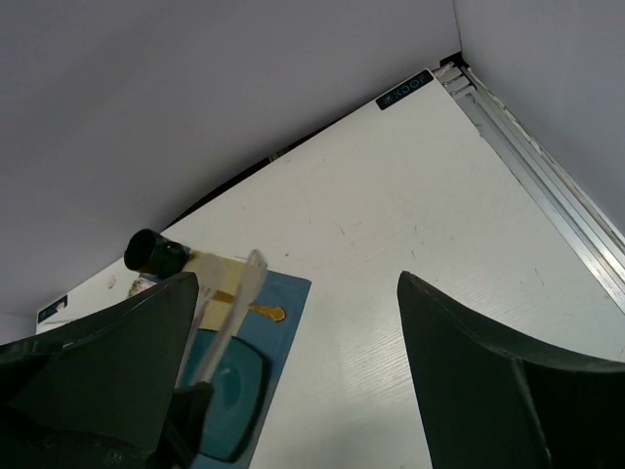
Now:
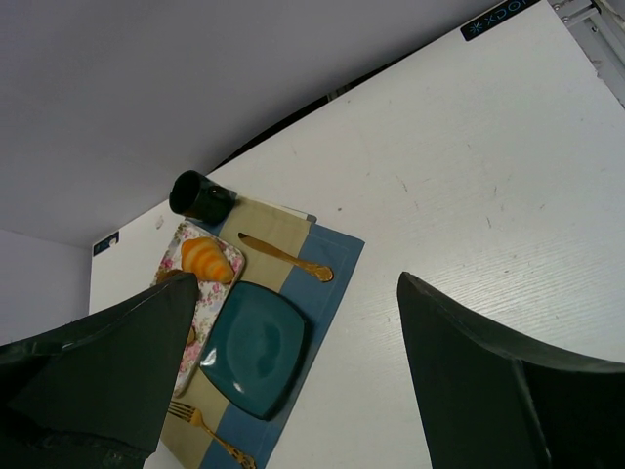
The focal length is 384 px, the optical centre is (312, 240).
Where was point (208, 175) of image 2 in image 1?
[162, 232]
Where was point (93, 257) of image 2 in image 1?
[38, 324]
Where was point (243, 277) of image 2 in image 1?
[201, 325]
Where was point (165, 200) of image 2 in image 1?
[118, 260]
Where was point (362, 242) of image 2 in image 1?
[309, 282]
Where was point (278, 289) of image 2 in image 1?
[235, 333]
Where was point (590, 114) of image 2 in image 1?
[478, 164]
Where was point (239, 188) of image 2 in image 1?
[192, 242]
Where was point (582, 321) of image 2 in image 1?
hidden
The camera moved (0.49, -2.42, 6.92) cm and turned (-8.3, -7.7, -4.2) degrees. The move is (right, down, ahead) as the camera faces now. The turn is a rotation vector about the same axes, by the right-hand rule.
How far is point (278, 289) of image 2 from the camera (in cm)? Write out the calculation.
Match in image 1: (235, 333)
Lens distortion: small
With the camera's turn undone = (235, 333) rotated by (8.3, 7.7, 4.2) degrees = (284, 271)
Shift in y = 271 - 289 = -18 px
Pixels from centre = 271 - 240 = 31 px
Depth = (focal length * move down - pixels from centre * move ahead) / shift = (384 * (-2.42) - 31 * 6.92) / (-18) = (-929.28 - 214.52) / (-18) = -1143.8 / (-18) = 63.5 cm
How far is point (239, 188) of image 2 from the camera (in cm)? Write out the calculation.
Match in image 1: (192, 242)
Lens distortion: small
With the camera's turn undone = (192, 242) rotated by (8.3, 7.7, 4.2) degrees = (248, 180)
Shift in x = 248 - 239 = 9 px, too small to triangulate
Depth: about 77.4 cm
